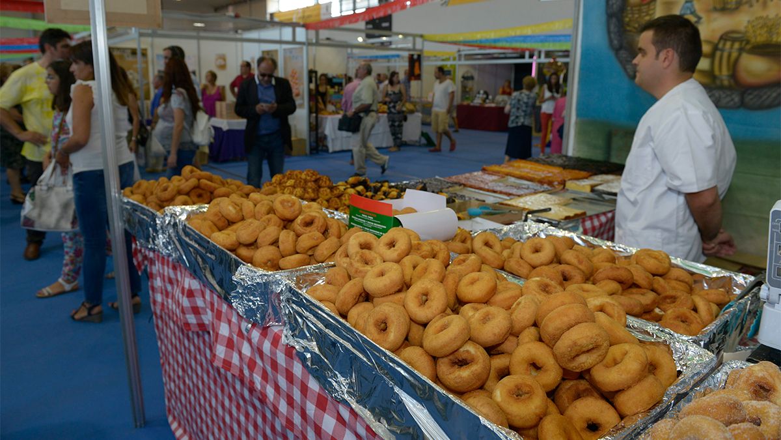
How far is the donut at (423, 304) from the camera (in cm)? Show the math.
Endpoints: (425, 279), (425, 324)
True size ≈ 11.0 cm
Size in pixels = 324 - 279 = 45 px
Focal length ≈ 540 px
Distance = focal length * true size / size in pixels = 540 * 11.0 / 45 = 132.0 cm
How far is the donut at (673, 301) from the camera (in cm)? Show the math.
Endpoints: (657, 304), (694, 302)
True size ≈ 11.4 cm
Size in pixels = sqrt((694 - 657)^2 + (304 - 302)^2) = 37 px
Distance = focal length * true size / size in pixels = 540 * 11.4 / 37 = 166.4 cm
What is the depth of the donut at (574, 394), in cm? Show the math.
Endpoints: (553, 402), (592, 386)
True size ≈ 8.8 cm
Size in pixels = sqrt((592 - 553)^2 + (402 - 386)^2) = 42 px
Distance = focal length * true size / size in pixels = 540 * 8.8 / 42 = 113.1 cm
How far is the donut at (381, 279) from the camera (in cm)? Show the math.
Endpoints: (363, 280), (404, 280)
True size ≈ 10.9 cm
Size in pixels = 404 - 363 = 41 px
Distance = focal length * true size / size in pixels = 540 * 10.9 / 41 = 143.6 cm
